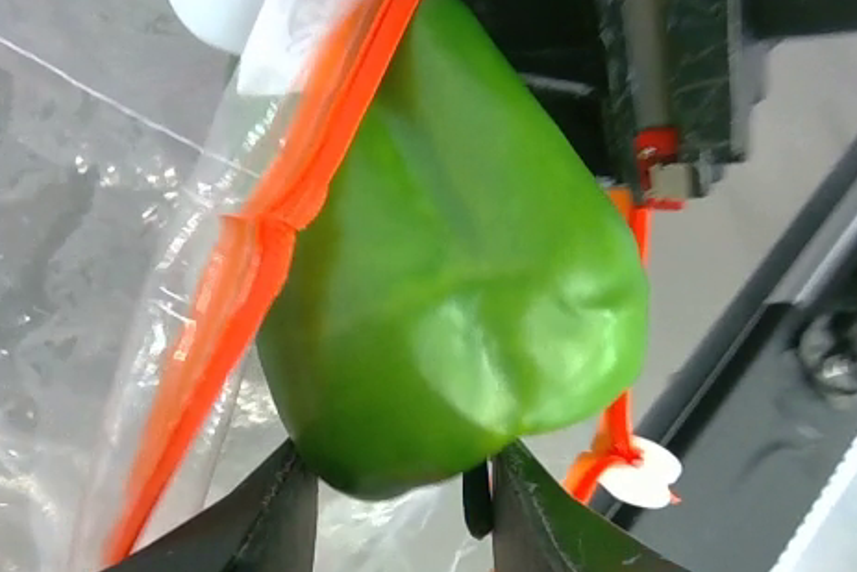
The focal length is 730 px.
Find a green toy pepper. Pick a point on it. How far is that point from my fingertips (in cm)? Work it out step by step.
Where the fingertips would meet: pixel (402, 455), depth ≈ 14.9 cm
Green toy pepper: pixel (459, 310), depth ≈ 11.4 cm
Forward = object depth - fingertip depth = 11.4 - 14.9 = -3.5 cm
Right of the fingertips ≈ 0.9 cm
Down from the fingertips ≈ -2.7 cm
Straight-line distance = √(forward² + right² + down²) = √((-3.5)² + 0.9² + (-2.7)²) = 4.5 cm
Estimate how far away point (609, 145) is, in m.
0.15
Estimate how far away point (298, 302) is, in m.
0.12
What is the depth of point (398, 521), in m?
0.33
